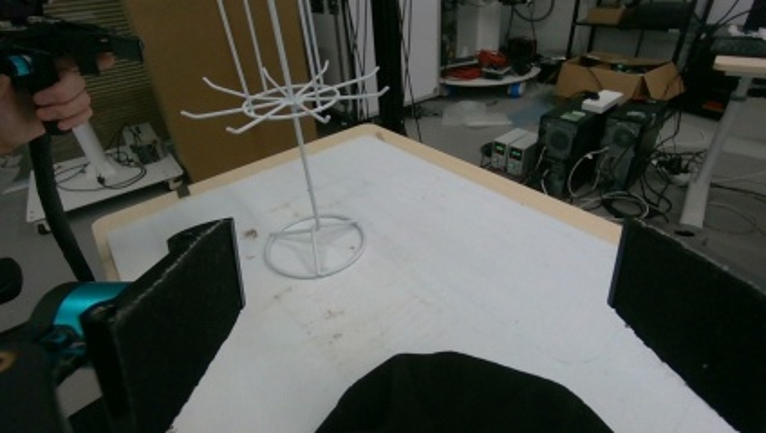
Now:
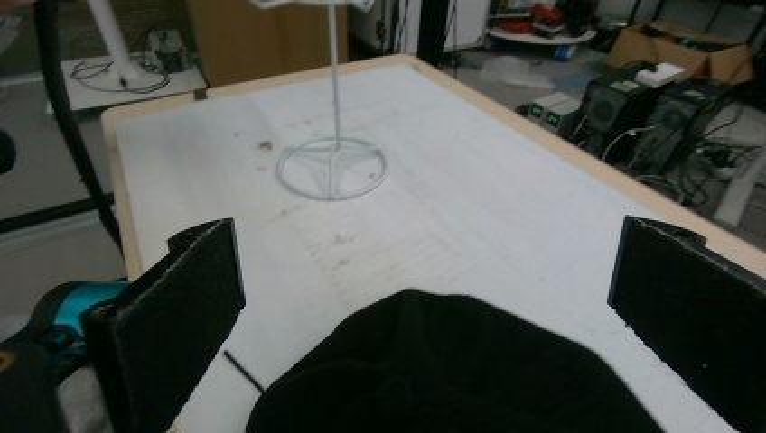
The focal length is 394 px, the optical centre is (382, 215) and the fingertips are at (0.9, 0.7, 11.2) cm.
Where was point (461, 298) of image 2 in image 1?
[446, 354]
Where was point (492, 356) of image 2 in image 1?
[477, 405]
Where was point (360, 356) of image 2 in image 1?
[362, 425]
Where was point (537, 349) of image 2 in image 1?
[515, 391]
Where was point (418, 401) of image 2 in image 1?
out of view
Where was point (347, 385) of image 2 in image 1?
out of view
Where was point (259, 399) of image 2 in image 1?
out of view
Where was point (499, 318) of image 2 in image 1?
[480, 367]
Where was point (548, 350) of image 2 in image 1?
[524, 391]
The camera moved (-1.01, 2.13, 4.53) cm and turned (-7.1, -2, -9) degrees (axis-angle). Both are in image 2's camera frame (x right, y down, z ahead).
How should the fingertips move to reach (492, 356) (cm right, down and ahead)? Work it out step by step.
Same point in image 1: (477, 405)
Lens distortion: small
Without the rotation = (477, 405) rotated by (7.1, 2, 9) degrees = (460, 362)
Parallax in x = 460 - 492 = -32 px
Pixels from centre = 460 - 382 = 78 px
Depth = (focal length * move right - pixels from centre * move ahead) / parallax = (394 * (-1.01) - 78 * 4.53) / (-32) = (-397.94 - 353.34) / (-32) = -751.28 / (-32) = 23.5 cm
Right of the camera = (x - centre x) * depth / focal length = (492 - 382) * 23.5 / 394 = 6.6 cm
Down from the camera = (y - centre y) * depth / focal length = (356 - 215) * 23.5 / 394 = 8.4 cm
Offset = (right, down, depth) - fingertips = (6.6, 8.4, 23.5) - (0.9, 0.7, 11.2) = (5.7, 7.7, 12.3) cm
Would closing now pinch that exact spot? no
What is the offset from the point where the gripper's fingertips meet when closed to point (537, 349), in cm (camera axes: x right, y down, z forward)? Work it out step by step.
Same point in image 1: (515, 391)
Lens distortion: small
Without the rotation = (515, 391) rotated by (7.1, 2, 9) degrees = (499, 356)
Parallax in x = 499 - 537 = -38 px
Pixels from centre = 499 - 382 = 117 px
Depth = (focal length * move right - pixels from centre * move ahead) / parallax = (394 * (-1.01) - 117 * 4.53) / (-38) = (-397.94 - 530.01) / (-38) = -927.95 / (-38) = 24.4 cm
Right of the camera = (x - centre x) * depth / focal length = (537 - 382) * 24.4 / 394 = 9.6 cm
Down from the camera = (y - centre y) * depth / focal length = (349 - 215) * 24.4 / 394 = 8.3 cm
Offset = (right, down, depth) - fingertips = (9.6, 8.3, 24.4) - (0.9, 0.7, 11.2) = (8.7, 7.6, 13.2) cm
Would closing now pinch that exact spot? no
